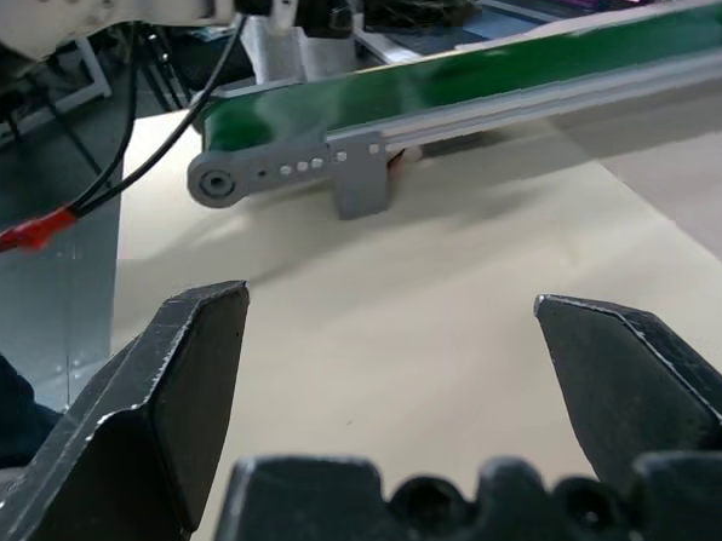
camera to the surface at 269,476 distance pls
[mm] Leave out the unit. 47
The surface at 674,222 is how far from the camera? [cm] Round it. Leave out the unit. 31
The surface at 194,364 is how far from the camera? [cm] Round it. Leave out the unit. 7
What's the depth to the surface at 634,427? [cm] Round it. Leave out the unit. 7
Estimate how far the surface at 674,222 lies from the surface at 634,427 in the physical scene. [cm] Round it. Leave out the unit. 30
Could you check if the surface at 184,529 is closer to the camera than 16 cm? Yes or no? yes
